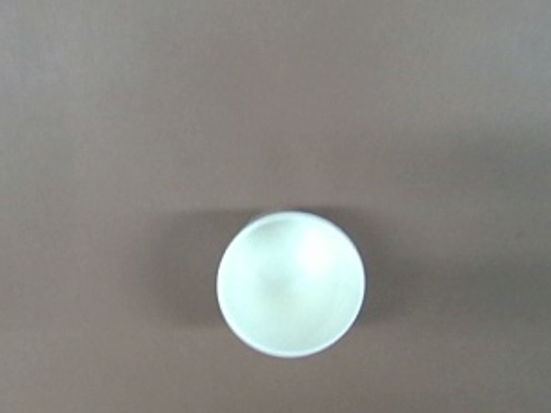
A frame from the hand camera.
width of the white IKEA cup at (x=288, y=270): 3.0 inches.
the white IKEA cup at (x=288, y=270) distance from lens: 14.5 inches.
